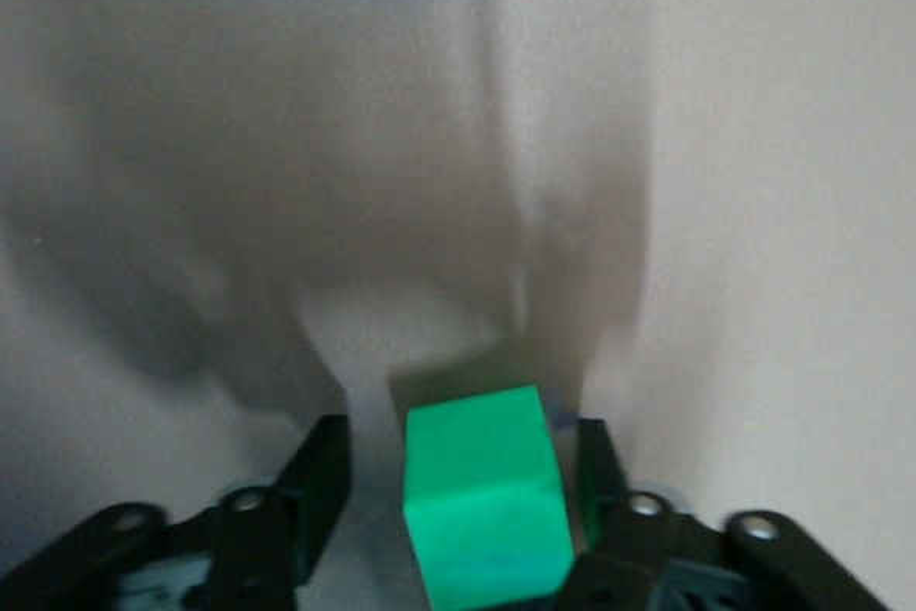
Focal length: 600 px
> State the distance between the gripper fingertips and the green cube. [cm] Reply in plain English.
About 4.4 centimetres.
